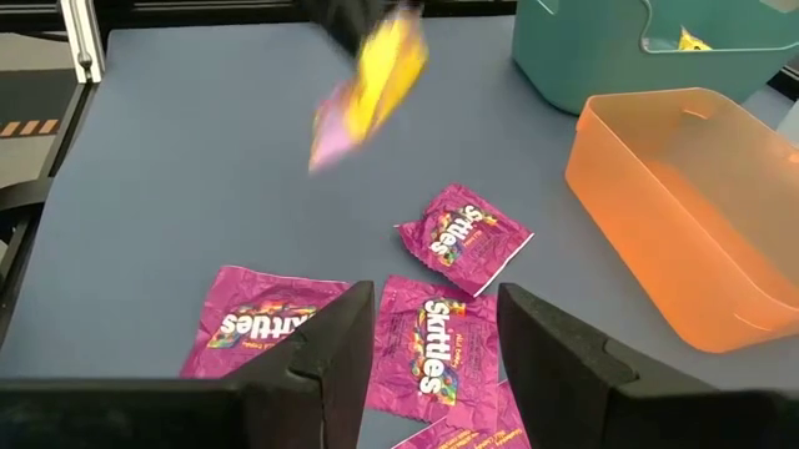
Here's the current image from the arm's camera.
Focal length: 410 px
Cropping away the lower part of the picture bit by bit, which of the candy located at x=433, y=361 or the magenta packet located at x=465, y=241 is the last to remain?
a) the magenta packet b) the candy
a

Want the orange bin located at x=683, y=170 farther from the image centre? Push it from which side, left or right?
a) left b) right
a

